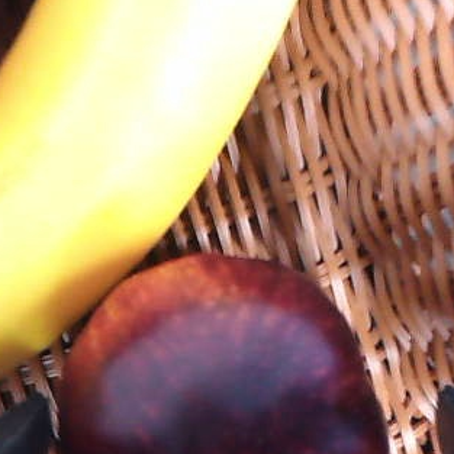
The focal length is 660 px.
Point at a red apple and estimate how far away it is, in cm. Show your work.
Position in the image: (224, 431)
Opposite edges: (61, 426), (385, 426)
Apparent size = 385 − 61 = 324 px
Real size ≈ 5.3 cm
Depth = focal length × real size / apparent size = 660 × 5.3 / 324 = 10.8 cm
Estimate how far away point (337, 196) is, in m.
0.163
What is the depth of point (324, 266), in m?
0.164
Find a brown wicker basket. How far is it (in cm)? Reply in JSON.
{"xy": [427, 155], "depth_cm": 13.8}
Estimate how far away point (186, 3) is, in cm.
10.8
